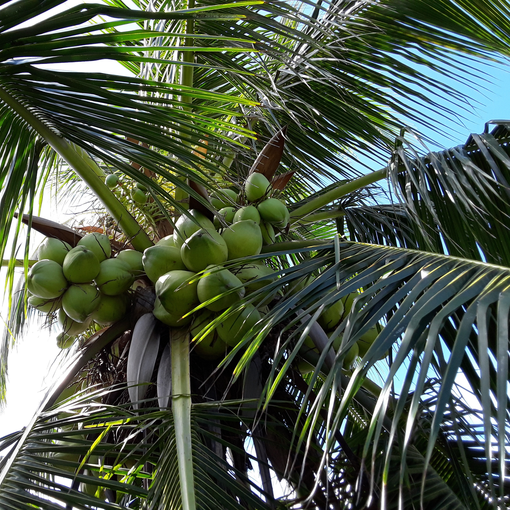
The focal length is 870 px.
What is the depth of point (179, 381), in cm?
366.2
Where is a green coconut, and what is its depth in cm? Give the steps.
Pixel: (177, 291)
Edge pixels: (173, 270), (183, 315)
Span in the image = √((183 - 173)² + (315 - 270)²) = 46 px
Actual span ≈ 19.9 cm
Depth = focal length · actual span / span in the image = 870 · 19.9 / 46 = 376.4 cm
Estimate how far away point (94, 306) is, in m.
4.03
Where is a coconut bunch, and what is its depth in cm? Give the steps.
Pixel: (207, 277)
Edge pixels: (209, 358), (225, 193)
Span in the image = √((225 - 209)² + (358 - 193)²) = 166 px
Actual span ≈ 72.4 cm
Depth = focal length · actual span / span in the image = 870 · 72.4 / 166 = 379.4 cm
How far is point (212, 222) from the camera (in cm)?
398.8
